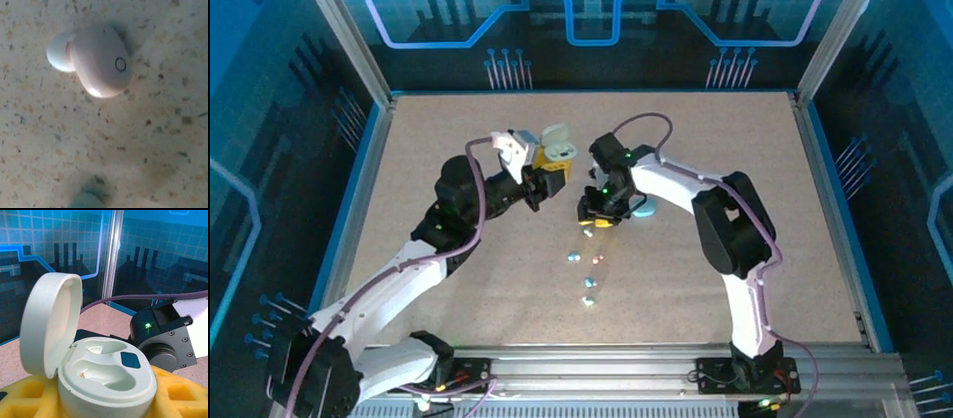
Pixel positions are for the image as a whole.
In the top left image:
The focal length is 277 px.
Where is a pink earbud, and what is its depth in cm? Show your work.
Pixel: (97, 59)
Opposite edges: (79, 78), (114, 31)
Size in pixels = √((114 − 79)² + (78 − 31)²) = 59 px
Physical size ≈ 1.6 cm
Depth = focal length × physical size / size in pixels = 277 × 1.6 / 59 = 7.5 cm
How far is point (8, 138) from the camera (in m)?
0.12
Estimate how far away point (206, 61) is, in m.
0.08
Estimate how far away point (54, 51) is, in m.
0.09
